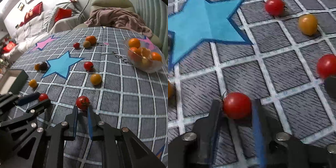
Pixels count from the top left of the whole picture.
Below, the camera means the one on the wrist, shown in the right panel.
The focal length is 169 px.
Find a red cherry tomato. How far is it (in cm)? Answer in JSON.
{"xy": [237, 105], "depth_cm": 11.5}
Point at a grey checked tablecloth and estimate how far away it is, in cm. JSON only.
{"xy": [290, 52], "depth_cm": 15.7}
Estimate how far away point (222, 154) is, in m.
0.109
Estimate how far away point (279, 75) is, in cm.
14.4
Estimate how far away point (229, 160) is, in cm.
10.6
